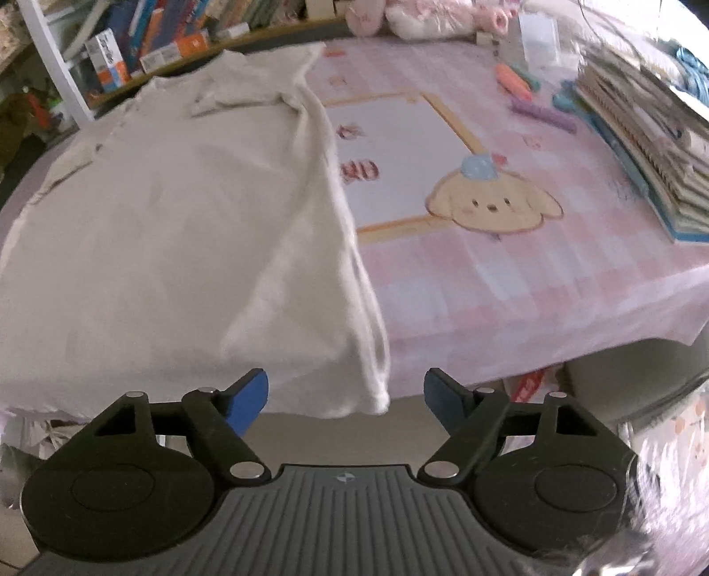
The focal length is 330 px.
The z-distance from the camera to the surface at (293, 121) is 28.9cm.
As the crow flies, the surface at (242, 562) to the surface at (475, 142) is 29.9cm.
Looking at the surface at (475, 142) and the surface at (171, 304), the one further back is the surface at (475, 142).
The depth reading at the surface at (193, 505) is 4.3cm.
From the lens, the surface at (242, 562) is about 3.3cm away.
